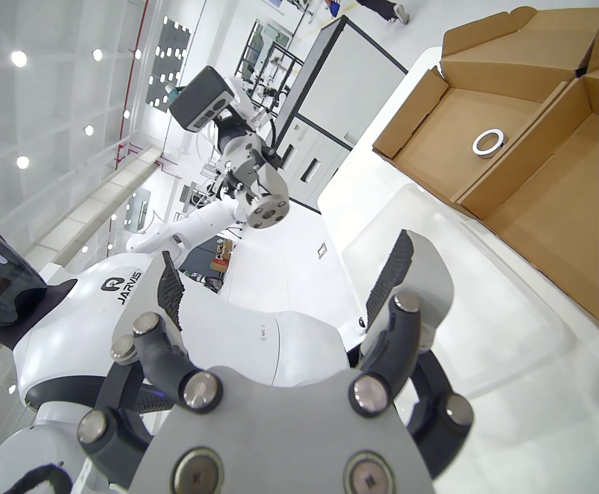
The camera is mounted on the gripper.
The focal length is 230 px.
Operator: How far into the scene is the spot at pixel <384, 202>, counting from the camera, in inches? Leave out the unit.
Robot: 22.5
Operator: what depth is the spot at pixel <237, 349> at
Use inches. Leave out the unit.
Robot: 17.3
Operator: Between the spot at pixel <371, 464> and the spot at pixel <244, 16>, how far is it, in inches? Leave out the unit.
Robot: 259.3
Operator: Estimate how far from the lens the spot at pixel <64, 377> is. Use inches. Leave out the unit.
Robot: 11.8
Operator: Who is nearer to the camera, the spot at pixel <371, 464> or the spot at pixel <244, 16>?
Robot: spot at pixel <371, 464>
